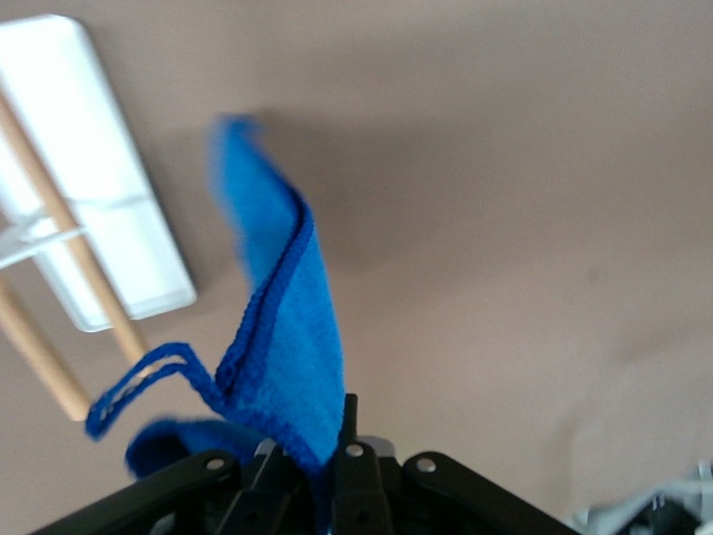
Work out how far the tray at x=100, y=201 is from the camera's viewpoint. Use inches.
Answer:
13.8 in.
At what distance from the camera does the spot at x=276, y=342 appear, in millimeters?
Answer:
Depth: 140 mm.
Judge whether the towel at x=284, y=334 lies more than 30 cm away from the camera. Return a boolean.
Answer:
False
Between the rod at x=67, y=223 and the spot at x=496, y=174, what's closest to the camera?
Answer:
The nearer one is the rod at x=67, y=223.
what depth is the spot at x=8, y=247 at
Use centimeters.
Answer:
I'd estimate 26.1 cm.
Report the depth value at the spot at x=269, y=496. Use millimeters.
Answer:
Maybe 91 mm.
